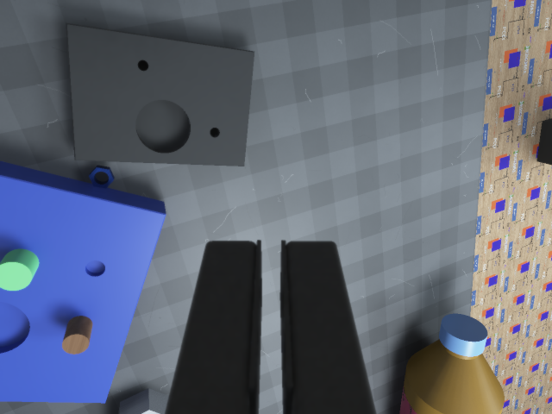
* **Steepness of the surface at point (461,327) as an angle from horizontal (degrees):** 90
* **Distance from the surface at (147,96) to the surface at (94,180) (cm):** 5
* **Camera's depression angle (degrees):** 62
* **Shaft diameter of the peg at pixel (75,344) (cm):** 1
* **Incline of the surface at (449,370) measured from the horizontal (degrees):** 66
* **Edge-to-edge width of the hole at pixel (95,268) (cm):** 1
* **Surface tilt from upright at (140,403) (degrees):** 0
